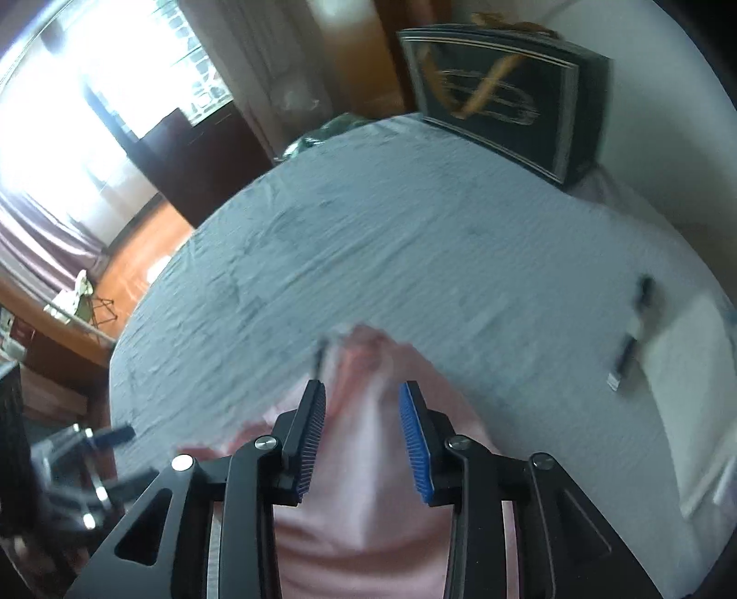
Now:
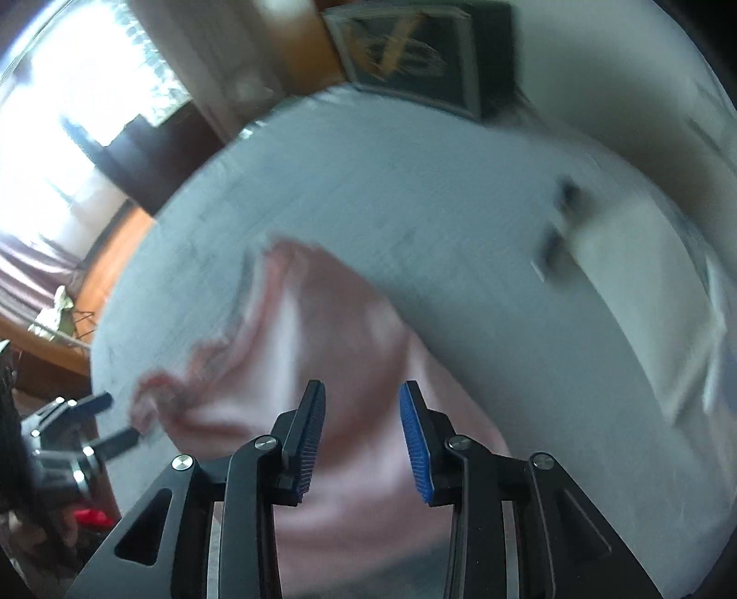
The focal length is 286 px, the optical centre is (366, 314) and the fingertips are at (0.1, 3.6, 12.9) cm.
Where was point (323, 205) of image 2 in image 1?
[394, 266]
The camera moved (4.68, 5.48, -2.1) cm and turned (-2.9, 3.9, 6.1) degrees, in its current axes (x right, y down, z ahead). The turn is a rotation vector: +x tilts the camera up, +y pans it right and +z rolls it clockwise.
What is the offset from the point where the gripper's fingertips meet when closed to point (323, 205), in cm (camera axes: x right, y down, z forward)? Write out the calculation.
In image 1: (394, 266)
Lens distortion: too large to triangulate
Depth by eye ≈ 27.7 cm
Right of the camera ≈ -4.5 cm
Down from the camera ≈ -11.2 cm
Offset = (right, down, depth) - fingertips = (-4.5, -11.2, 27.7) - (0.1, 3.6, 12.9) = (-4.6, -14.8, 14.8) cm
Would closing now pinch that exact spot? no
